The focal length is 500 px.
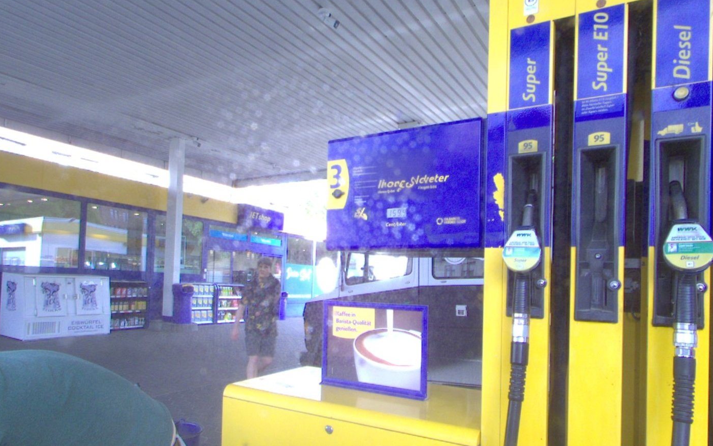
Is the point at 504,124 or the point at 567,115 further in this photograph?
the point at 504,124

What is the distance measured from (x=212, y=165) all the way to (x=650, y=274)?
15234mm

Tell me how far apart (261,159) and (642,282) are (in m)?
13.9

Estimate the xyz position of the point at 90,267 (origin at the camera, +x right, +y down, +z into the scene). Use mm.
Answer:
(-6371, 1018, 11530)

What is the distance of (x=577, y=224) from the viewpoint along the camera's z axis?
1.43 metres

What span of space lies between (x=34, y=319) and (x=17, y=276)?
0.85 meters

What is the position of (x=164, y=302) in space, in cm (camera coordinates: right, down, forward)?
(-482, 190, 1213)

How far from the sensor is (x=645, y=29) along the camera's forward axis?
1121mm

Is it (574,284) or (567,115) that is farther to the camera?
(574,284)

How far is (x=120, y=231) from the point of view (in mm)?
17251

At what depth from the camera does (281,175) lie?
16.5m

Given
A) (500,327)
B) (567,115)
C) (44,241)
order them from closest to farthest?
(567,115) < (500,327) < (44,241)

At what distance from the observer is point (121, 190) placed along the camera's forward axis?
38.4 ft

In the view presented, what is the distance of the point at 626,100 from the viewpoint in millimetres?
1175

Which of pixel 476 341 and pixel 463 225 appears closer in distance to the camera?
pixel 463 225

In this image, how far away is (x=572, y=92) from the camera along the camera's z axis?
1255 millimetres

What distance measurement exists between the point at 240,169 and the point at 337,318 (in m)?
10.6

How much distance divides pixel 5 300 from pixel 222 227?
752 cm

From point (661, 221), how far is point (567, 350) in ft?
13.4

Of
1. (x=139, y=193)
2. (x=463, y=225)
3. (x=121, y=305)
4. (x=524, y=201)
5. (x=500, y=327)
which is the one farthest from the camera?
(x=139, y=193)

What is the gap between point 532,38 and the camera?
3.98 feet

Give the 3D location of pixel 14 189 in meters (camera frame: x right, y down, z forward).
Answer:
(-6.82, -0.65, 9.61)

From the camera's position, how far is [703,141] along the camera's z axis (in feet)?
3.63
